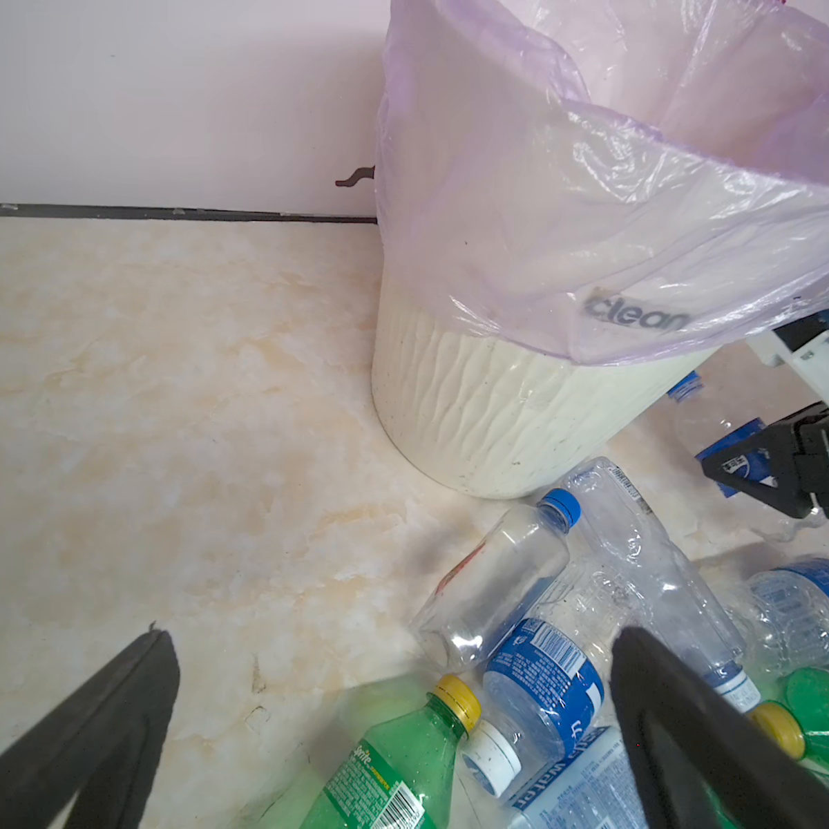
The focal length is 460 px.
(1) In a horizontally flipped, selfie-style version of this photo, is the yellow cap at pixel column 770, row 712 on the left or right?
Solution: Left.
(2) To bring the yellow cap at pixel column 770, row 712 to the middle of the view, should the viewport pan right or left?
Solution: Right.
